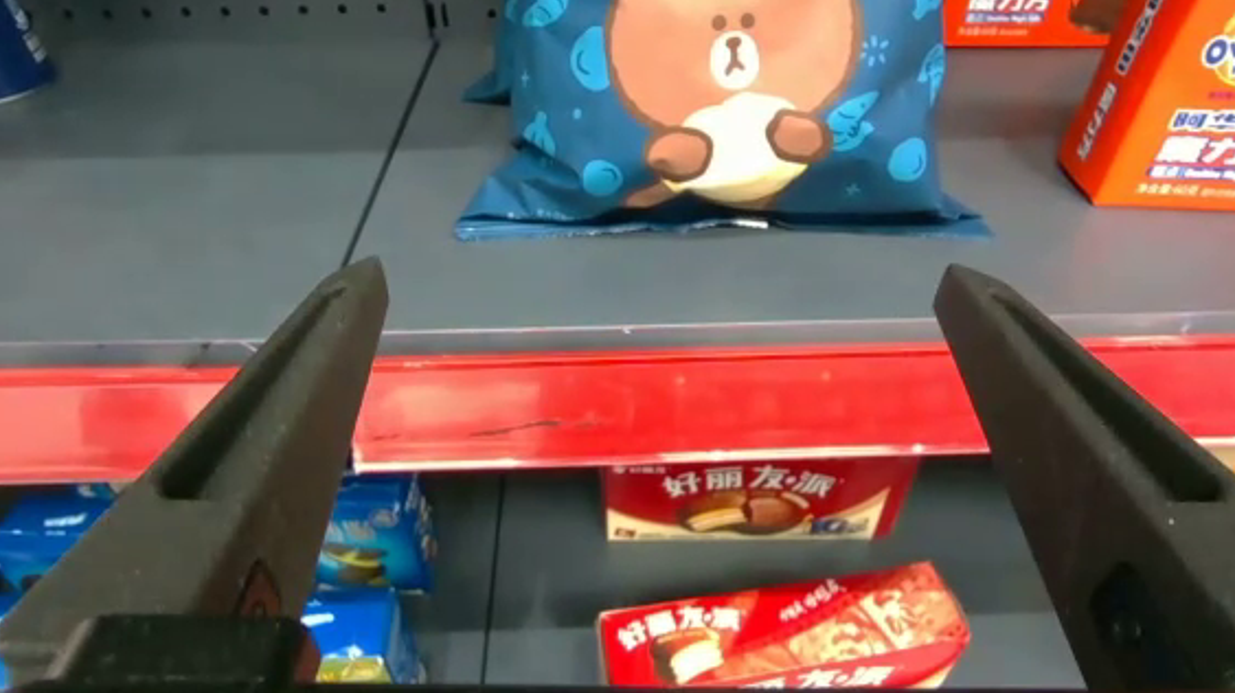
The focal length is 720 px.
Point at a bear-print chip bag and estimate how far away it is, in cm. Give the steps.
Pixel: (729, 62)
Edges: (517, 75), (945, 71)
Apparent size = √((945 − 517)² + (75 − 71)²) = 428 px
Physical size ≈ 15.6 cm
Distance = focal length × physical size / apparent size = 720 × 15.6 / 428 = 26.2 cm
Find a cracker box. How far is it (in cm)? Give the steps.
Pixel: (865, 632)
Edges: (597, 626), (966, 626)
Apparent size = 966 − 597 = 369 px
Physical size ≈ 24.8 cm
Distance = focal length × physical size / apparent size = 720 × 24.8 / 369 = 48.4 cm
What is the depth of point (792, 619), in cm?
48.5
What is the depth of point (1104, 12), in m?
0.43
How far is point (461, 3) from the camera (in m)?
0.46
